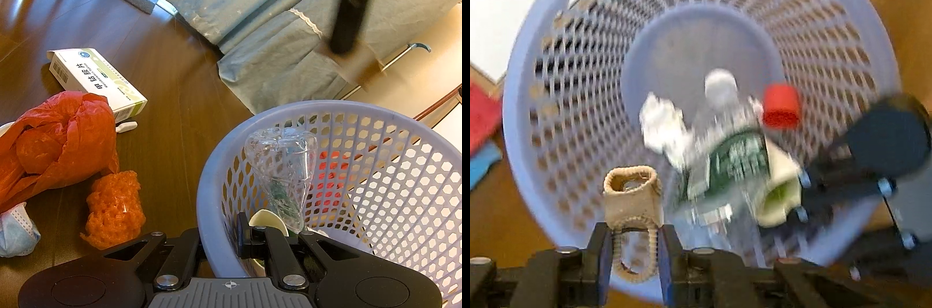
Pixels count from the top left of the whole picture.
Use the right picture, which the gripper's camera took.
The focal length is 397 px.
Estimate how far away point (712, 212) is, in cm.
28.9
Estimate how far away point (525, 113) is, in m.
0.247
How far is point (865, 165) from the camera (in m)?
0.193
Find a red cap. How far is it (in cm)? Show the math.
Location: (781, 106)
Endpoints: (781, 83), (781, 130)
Apparent size = 130 - 83 = 47 px
Actual size ≈ 4.0 cm
Depth = focal length * actual size / apparent size = 397 * 4.0 / 47 = 33.8 cm
